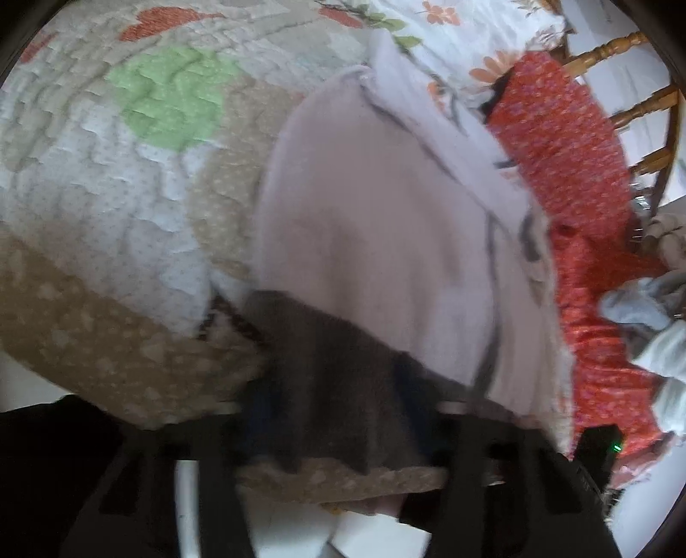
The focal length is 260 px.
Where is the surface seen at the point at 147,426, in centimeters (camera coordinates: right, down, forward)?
(-7.7, 5.6, 7.4)

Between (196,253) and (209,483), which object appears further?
(196,253)

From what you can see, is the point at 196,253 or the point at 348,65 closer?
the point at 196,253

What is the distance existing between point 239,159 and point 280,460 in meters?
0.15

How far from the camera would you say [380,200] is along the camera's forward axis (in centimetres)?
16.4

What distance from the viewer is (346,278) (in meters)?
0.14

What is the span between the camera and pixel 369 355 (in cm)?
13.6

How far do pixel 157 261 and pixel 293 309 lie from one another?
6.4cm

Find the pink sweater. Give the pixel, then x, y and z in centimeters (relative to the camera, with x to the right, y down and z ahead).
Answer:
[377,223], at (2.3, -3.9, 15.7)

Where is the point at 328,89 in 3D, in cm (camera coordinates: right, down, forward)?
(-0.9, -15.9, 16.8)

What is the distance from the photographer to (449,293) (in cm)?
18.4

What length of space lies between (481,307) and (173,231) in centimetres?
22.6

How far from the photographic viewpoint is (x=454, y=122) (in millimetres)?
332

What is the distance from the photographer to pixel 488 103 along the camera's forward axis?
445 mm

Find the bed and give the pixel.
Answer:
(107,215)

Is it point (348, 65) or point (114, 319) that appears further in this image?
point (348, 65)

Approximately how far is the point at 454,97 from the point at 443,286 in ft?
1.18

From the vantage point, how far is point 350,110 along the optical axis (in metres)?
0.18

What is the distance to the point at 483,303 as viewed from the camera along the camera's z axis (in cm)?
20.8
